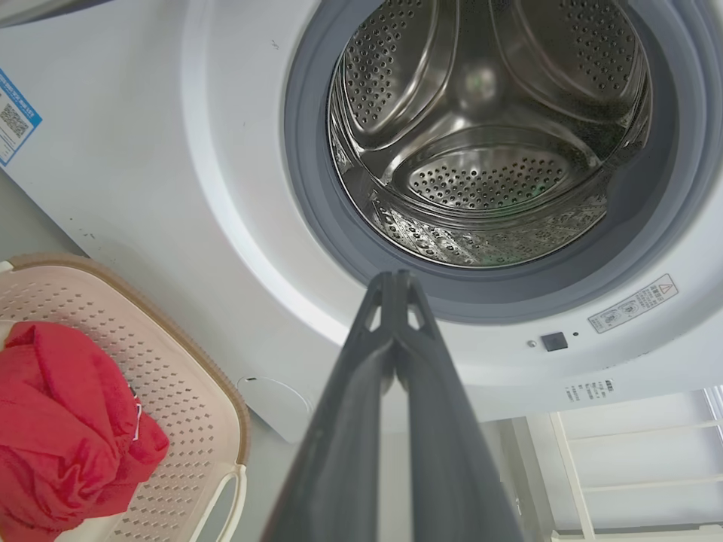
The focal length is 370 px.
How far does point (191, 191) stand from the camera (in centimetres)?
36.9

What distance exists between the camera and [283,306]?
0.43m

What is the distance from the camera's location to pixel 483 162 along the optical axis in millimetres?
678

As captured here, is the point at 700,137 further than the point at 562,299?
No

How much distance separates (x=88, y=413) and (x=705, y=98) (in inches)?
22.00

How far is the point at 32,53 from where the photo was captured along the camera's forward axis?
32.9 centimetres

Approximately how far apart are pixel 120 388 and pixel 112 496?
0.12m

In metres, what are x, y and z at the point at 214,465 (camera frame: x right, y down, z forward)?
(-0.162, 0.216, 0.432)

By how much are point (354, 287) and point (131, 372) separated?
27.5 centimetres

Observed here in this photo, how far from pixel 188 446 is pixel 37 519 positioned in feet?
0.53

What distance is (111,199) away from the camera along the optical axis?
405mm

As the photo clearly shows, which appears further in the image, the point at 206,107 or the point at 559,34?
the point at 559,34

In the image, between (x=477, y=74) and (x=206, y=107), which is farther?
(x=477, y=74)

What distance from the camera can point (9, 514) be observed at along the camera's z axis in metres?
0.31

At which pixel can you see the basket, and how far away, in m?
(185, 376), 0.438 m

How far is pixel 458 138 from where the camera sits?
0.66m

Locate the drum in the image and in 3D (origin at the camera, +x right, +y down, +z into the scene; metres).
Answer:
(479, 135), at (0.211, -0.244, 0.647)

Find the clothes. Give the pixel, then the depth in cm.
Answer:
(35, 421), 32.0 cm

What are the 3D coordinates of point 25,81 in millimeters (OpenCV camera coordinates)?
(-303, -172, 348)

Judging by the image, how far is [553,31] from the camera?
1.705 ft
